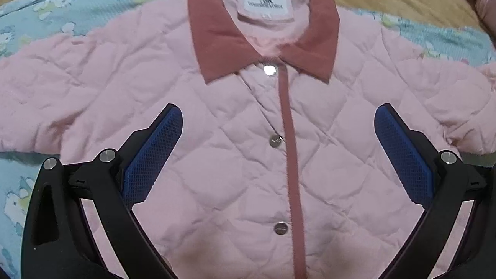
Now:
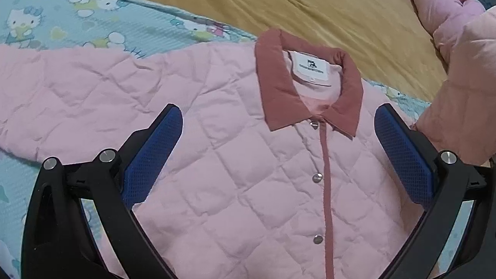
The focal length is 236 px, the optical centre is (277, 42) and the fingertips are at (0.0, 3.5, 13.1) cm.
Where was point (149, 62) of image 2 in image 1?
[84, 37]
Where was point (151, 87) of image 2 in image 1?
[82, 58]
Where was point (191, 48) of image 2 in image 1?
[125, 14]
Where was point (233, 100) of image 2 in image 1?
[160, 55]
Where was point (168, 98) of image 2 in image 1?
[97, 66]
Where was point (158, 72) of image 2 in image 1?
[89, 43]
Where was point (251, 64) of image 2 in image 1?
[183, 12]
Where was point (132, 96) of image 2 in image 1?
[66, 71]
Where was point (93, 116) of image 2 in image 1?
[37, 97]
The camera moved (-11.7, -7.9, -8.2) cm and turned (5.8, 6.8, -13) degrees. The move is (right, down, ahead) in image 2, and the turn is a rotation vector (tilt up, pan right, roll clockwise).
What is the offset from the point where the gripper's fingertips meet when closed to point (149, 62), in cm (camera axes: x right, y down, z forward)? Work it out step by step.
In image 1: (84, 37)
Lens distortion: too large to triangulate
Depth by eye ≈ 30.6 cm
Right of the camera ≈ -18.6 cm
Down from the camera ≈ 2.9 cm
Offset = (right, down, depth) - fingertips = (-18.6, 2.9, 30.6) - (0.0, 3.5, 13.1) = (-18.6, -0.6, 17.5) cm
Between the fingers? no
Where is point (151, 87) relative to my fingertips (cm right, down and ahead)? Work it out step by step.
In image 1: (82, 58)
Lens distortion: too large to triangulate
Depth by eye ≈ 28.7 cm
Right of the camera ≈ -17.2 cm
Down from the camera ≈ 6.1 cm
Offset = (right, down, depth) - fingertips = (-17.2, 6.1, 28.7) - (0.0, 3.5, 13.1) = (-17.2, 2.6, 15.6) cm
Between the fingers? no
